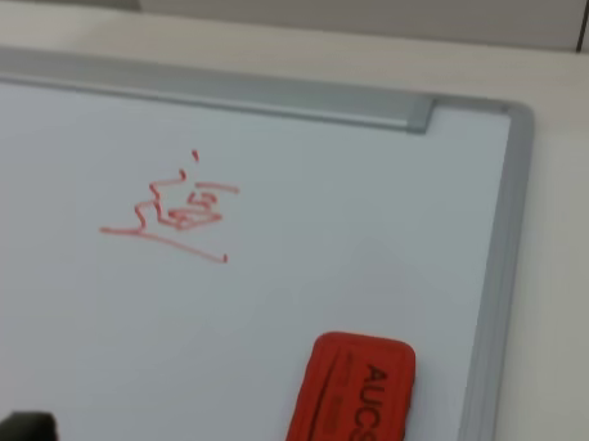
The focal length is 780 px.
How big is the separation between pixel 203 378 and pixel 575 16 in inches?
16.41

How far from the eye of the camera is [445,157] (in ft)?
1.824

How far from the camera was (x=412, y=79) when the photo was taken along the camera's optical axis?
634 mm

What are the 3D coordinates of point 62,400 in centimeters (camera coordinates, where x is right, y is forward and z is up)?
(-12.9, 44.1, -10.0)

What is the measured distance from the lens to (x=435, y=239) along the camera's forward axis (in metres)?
0.503

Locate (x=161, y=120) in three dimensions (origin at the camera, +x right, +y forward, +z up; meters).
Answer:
(-0.102, 0.608, 0.077)

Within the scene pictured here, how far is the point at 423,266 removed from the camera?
0.488m

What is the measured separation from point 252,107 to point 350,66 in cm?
10.0

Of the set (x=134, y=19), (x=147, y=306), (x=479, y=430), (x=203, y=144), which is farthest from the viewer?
(x=134, y=19)

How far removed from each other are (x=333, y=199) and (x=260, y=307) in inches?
3.99

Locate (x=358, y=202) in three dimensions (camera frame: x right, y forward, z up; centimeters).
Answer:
(4.3, 53.1, 1.2)

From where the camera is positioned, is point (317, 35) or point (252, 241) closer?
point (252, 241)

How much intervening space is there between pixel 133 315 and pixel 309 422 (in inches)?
5.60

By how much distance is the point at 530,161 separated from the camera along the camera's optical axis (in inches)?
21.79

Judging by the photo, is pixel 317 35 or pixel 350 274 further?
pixel 317 35

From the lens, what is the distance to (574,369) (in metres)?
0.432

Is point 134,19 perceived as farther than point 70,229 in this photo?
Yes

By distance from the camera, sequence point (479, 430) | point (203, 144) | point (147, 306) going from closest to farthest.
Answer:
1. point (479, 430)
2. point (147, 306)
3. point (203, 144)

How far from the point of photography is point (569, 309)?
461mm

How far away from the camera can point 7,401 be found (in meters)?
0.444

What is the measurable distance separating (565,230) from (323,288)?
163 mm

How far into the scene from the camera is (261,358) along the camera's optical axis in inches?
17.70

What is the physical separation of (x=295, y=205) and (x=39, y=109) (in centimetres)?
23.3
